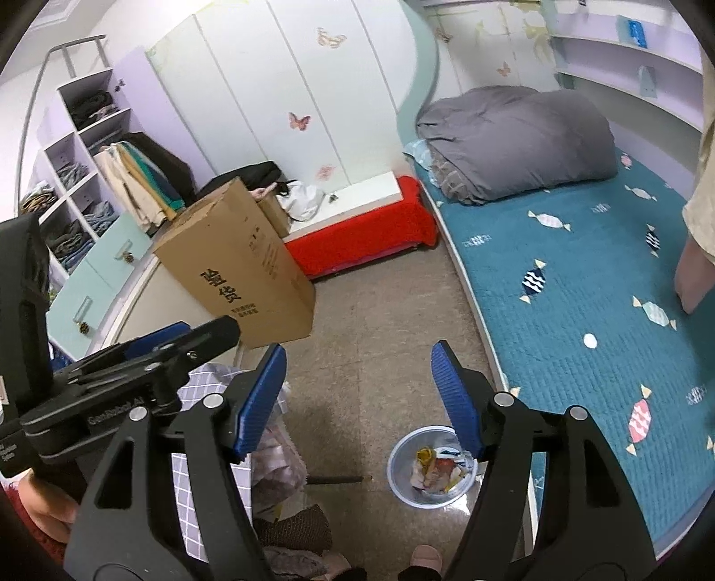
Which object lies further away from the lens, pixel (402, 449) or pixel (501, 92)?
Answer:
Pixel (501, 92)
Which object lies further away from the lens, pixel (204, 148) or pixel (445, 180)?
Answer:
Pixel (204, 148)
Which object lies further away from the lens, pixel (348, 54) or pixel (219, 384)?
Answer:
Pixel (348, 54)
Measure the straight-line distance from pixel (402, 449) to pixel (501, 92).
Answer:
~1.617m
